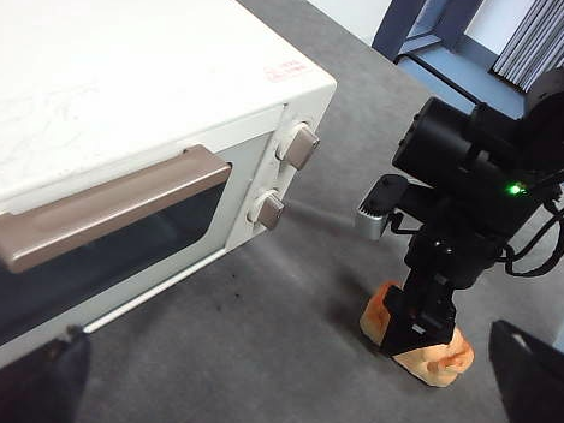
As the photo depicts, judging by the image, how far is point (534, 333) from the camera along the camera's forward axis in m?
0.616

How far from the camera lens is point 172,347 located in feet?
1.457

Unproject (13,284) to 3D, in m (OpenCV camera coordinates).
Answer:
(-0.145, 0.039, 0.301)

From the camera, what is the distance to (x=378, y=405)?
47.4cm

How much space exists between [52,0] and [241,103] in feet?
0.458

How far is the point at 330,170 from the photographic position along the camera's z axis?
697mm

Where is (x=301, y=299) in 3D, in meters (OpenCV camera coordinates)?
(0.019, 0.086, 0.527)

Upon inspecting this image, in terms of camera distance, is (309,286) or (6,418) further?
(309,286)

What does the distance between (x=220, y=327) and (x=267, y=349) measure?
45 millimetres

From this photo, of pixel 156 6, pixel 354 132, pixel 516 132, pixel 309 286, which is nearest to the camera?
pixel 516 132

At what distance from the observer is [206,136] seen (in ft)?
1.089

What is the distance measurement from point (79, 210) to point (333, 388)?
0.965 ft

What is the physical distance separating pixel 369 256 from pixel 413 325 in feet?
0.500

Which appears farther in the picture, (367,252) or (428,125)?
(367,252)

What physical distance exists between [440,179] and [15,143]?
28.0 cm

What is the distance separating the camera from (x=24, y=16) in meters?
0.334

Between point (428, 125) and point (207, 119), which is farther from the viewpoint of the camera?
point (428, 125)

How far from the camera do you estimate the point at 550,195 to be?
38.7cm

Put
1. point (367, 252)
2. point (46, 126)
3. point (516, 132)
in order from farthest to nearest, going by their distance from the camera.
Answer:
point (367, 252), point (516, 132), point (46, 126)

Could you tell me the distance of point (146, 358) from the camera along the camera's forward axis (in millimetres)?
429

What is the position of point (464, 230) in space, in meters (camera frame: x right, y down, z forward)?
(0.140, 0.014, 0.416)

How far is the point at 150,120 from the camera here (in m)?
0.308

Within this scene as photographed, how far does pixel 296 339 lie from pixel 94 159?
11.12 inches
